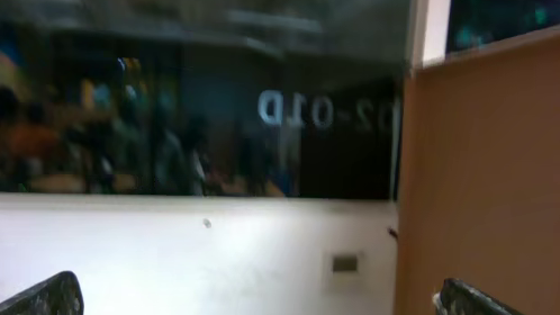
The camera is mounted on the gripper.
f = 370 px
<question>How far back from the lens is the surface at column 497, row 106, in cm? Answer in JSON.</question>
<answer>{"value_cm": 73.9}</answer>
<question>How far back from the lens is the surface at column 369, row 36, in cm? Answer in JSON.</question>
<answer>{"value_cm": 105.7}</answer>
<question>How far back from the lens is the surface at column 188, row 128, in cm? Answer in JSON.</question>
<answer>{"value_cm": 96.7}</answer>
